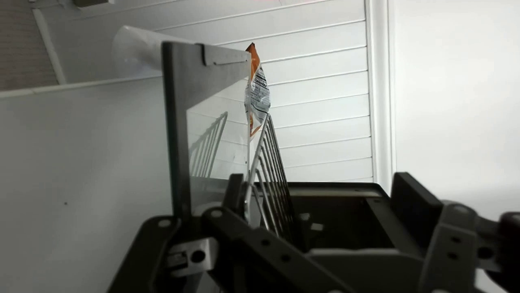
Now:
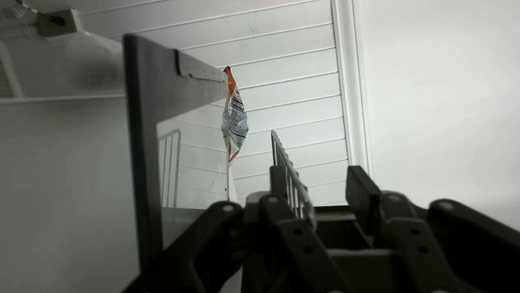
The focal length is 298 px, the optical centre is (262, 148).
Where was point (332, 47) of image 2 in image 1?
[362, 20]
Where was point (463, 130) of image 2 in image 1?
[496, 112]
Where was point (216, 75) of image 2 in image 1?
[239, 56]
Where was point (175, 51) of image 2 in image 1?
[202, 45]
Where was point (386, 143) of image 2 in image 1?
[411, 122]
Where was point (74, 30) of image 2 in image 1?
[105, 1]
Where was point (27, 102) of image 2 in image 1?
[81, 87]
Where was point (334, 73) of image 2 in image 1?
[363, 47]
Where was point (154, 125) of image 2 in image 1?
[184, 112]
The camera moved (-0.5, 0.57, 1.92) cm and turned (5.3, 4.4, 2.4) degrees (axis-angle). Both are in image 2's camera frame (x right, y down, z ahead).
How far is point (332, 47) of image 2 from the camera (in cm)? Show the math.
Same point in image 1: (362, 20)
Lens distortion: small
Without the rotation = (362, 20) rotated by (-5.3, -4.4, -2.4) degrees = (330, 50)
Disparity in y = 50 - 47 = 3 px, too small to triangulate
Depth by eye ~ 104.2 cm
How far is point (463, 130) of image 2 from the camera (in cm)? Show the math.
Same point in image 1: (496, 112)
Lens distortion: small
Without the rotation = (496, 112) rotated by (-5.3, -4.4, -2.4) degrees = (458, 132)
Disparity in x = 458 - 463 = -5 px, too small to triangulate
Depth by eye ~ 112.6 cm
